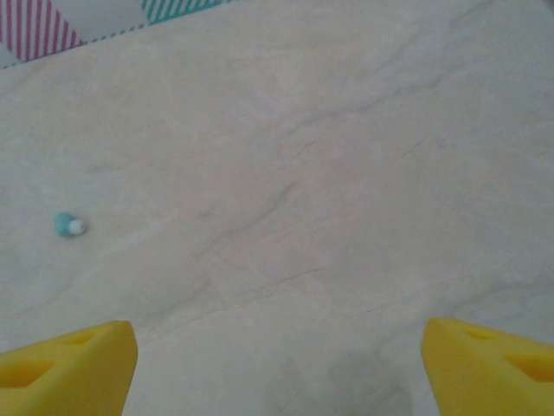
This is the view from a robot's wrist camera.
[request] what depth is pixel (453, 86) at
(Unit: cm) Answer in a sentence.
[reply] Pixel (453, 86) has a depth from the camera of 27 cm.
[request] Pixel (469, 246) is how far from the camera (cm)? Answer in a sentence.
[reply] The z-distance from the camera to pixel (469, 246) is 22 cm.
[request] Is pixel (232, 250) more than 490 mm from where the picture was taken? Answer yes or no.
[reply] No
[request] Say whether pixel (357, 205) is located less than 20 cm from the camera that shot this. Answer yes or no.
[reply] No
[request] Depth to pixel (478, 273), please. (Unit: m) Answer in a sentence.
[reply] In this image, the depth of pixel (478, 273) is roughly 0.21 m.
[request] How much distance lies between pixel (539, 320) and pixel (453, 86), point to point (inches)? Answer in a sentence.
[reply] The distance separating pixel (539, 320) and pixel (453, 86) is roughly 7 in.
